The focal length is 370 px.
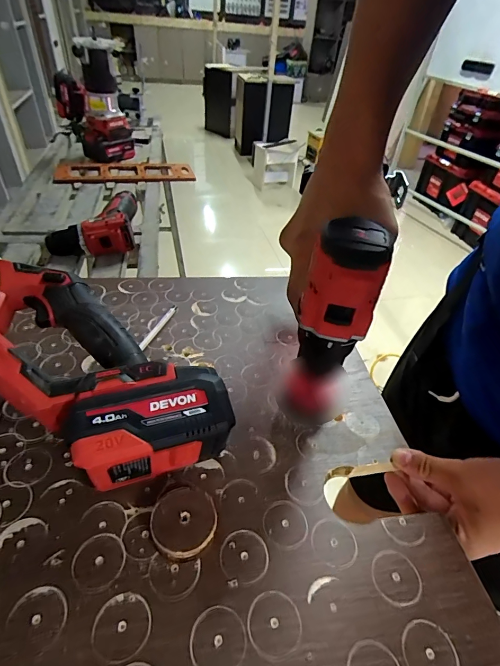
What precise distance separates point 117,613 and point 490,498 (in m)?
0.28

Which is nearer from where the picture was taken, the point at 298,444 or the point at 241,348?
the point at 298,444

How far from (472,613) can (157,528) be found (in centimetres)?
22.7

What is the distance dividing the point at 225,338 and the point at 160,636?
288mm

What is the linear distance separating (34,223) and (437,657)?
0.79 metres

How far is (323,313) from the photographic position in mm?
270

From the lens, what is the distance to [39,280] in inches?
13.31

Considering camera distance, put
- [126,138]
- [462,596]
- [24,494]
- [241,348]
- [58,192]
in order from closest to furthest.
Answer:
[462,596]
[24,494]
[241,348]
[58,192]
[126,138]

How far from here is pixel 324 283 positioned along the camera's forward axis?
25.5cm

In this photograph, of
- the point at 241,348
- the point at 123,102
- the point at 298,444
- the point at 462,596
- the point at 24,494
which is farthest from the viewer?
the point at 123,102

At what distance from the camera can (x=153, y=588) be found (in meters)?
0.25

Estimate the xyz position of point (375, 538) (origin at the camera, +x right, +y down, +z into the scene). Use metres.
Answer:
(0.099, 0.162, 0.290)

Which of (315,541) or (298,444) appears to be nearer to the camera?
(315,541)

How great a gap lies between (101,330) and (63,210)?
1.771 ft

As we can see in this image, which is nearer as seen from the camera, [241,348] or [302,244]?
[302,244]

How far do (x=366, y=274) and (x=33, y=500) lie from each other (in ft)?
0.99

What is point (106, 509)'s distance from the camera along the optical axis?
0.29 metres

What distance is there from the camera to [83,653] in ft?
0.73

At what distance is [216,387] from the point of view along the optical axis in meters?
0.29

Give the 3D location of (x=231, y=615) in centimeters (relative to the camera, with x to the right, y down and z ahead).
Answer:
(-1.2, 18.6, 24.2)

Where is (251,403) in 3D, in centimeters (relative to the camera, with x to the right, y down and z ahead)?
(0.2, 7.2, 37.8)

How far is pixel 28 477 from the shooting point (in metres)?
0.30

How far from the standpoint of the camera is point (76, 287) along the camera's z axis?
34.1 centimetres
